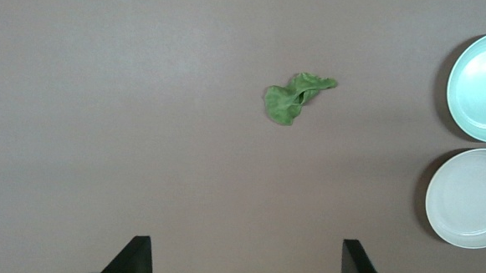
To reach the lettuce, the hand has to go right.
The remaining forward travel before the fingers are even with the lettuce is 43.4 cm.
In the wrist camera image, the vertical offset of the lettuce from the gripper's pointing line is 9.1 cm up.
